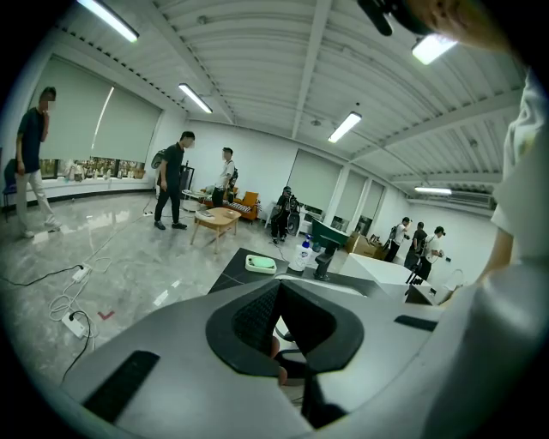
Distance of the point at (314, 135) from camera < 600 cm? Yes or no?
yes

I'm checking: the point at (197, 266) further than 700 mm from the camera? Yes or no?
yes

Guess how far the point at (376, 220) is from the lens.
389.7 cm

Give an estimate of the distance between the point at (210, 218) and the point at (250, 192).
217.2 cm

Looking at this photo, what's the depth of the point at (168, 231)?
168.6 cm

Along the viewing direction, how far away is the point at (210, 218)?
159.6 cm

